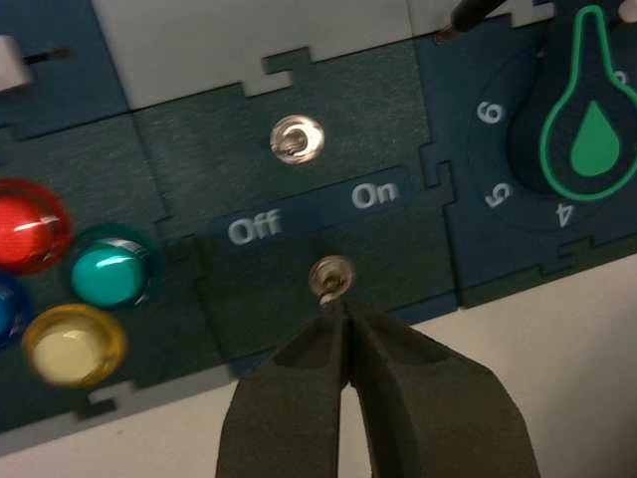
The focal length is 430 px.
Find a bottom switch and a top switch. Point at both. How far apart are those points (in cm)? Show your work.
Bottom switch: at (329, 279), depth ≈ 16.5 cm
Top switch: at (297, 139), depth ≈ 14.9 cm
Offset in the image plane ≈ 5.1 cm
Depth offset = 16.5 - 14.9 = 1.6 cm
Total distance = √(offset in the image plane² + depth offset²) = √(5.1² + 1.6²) = 5.3 cm
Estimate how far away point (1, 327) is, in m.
0.143
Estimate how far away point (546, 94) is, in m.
0.149
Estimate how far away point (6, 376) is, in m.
0.157
